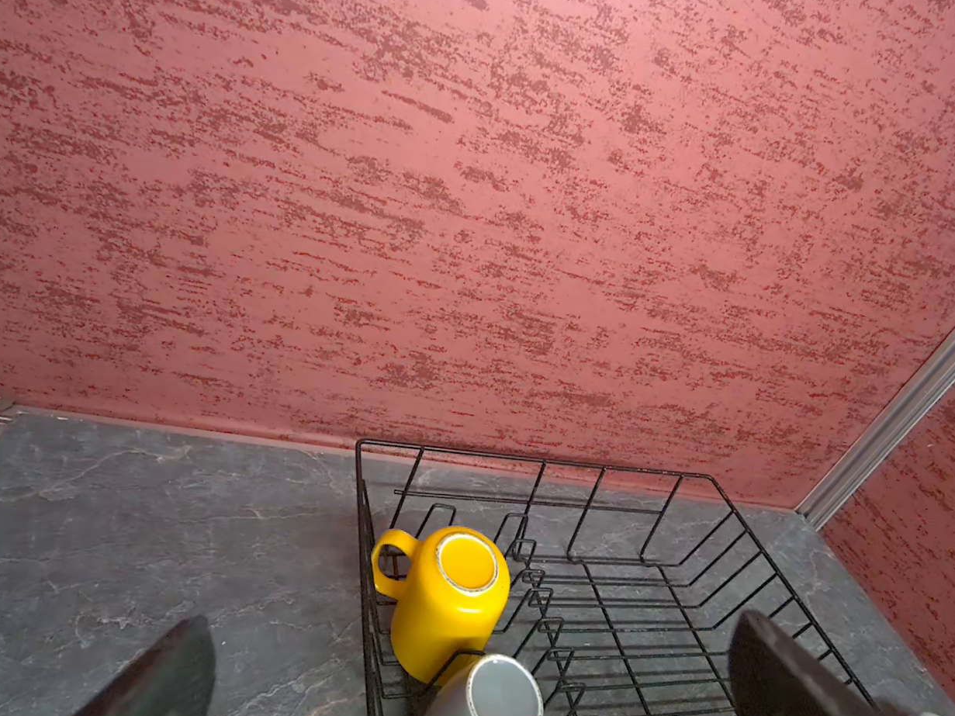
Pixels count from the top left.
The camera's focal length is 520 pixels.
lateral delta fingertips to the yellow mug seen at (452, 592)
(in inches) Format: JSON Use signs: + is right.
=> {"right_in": -0.5}
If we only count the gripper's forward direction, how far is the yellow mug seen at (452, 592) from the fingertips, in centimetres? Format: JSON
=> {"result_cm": 20.7}
